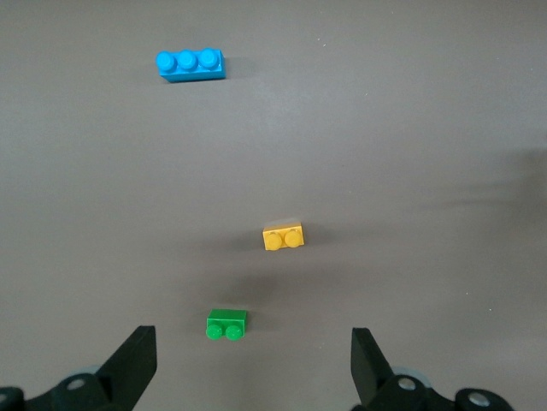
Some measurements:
Question: To close up the space between the gripper and the yellow block @ (284, 235), which way should the gripper move sideways? Return JSON.
Answer: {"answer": "right"}

Question: Work out the camera-relative left/right, up/down and forward/back move that takes the yellow block @ (284, 235) to the spot where the green two-stud brick @ (228, 323) is. Report lengths in centimetres. Use signs: + is left and down and forward. Return JSON.
Answer: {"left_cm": 9.1, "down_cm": 14.7, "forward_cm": 2.6}

